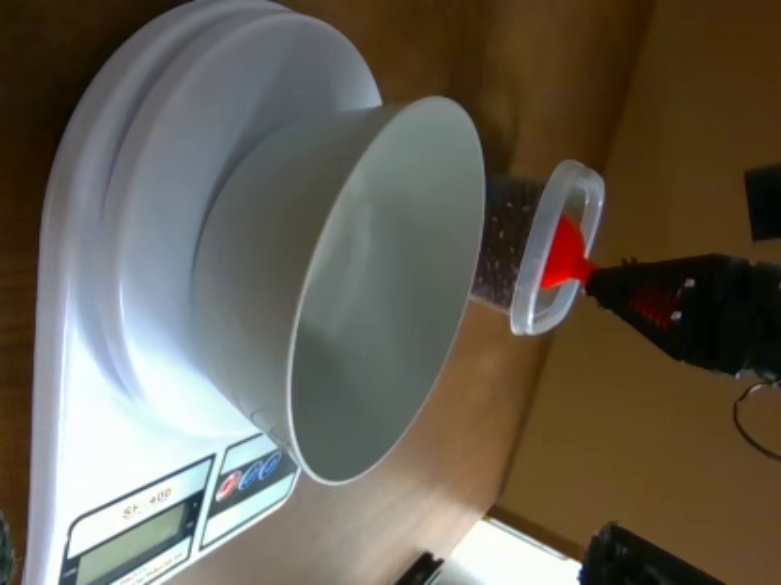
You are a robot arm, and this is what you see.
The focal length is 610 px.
### If you cut the photo in half but wanted to keep the red scoop at (566, 269), which half would you throw away, left or right?
(A) right
(B) left
(B)

### Swiping the red scoop at (566, 269) toward the gripper: left or right, from the camera's view?
(A) right
(B) left
(B)

